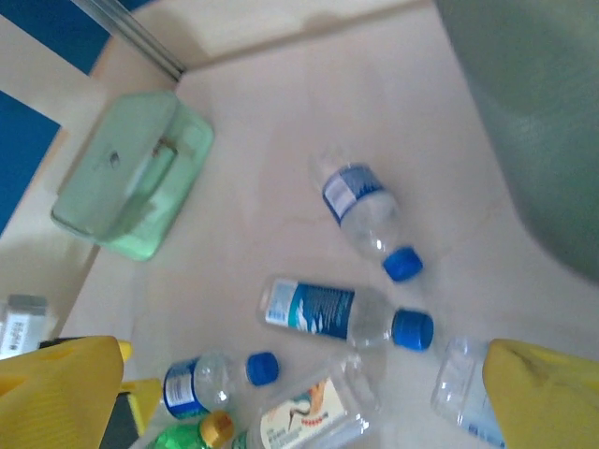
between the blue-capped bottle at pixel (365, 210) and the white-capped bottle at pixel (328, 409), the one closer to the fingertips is the white-capped bottle.
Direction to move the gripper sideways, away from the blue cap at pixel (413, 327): left.
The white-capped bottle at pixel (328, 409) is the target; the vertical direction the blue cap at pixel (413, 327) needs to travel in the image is down.
